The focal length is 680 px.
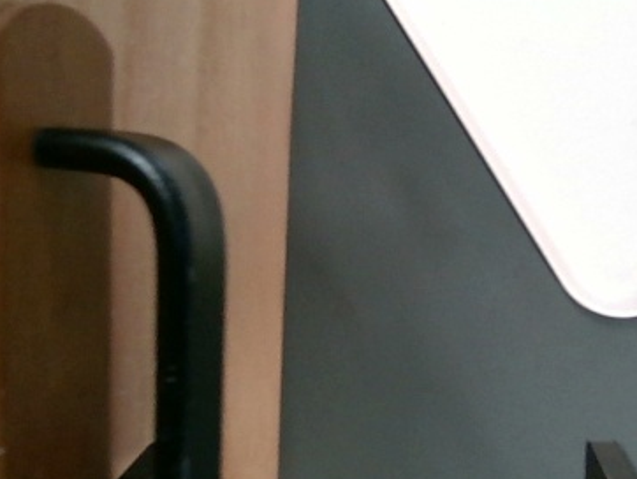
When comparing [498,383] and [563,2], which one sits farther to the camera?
[498,383]

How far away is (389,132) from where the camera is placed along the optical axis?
384mm

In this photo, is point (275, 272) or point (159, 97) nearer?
point (159, 97)

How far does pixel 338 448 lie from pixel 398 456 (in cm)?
3.9

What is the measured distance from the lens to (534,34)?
13.43 inches

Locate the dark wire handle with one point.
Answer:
(187, 379)

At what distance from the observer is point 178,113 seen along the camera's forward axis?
17.6cm

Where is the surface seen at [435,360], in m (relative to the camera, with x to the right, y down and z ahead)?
(0.068, 0.070, 0.392)

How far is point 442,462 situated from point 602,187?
18.7cm

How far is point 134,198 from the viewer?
158 millimetres

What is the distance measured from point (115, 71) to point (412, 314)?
0.273m

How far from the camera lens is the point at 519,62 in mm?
346

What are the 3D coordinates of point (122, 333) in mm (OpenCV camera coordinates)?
(-43, 21, 160)

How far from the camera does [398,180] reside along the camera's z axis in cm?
38.6

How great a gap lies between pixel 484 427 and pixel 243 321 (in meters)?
0.213

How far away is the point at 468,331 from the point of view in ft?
1.252

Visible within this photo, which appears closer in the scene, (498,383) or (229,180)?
(229,180)

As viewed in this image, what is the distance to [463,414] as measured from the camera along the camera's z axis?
15.35 inches
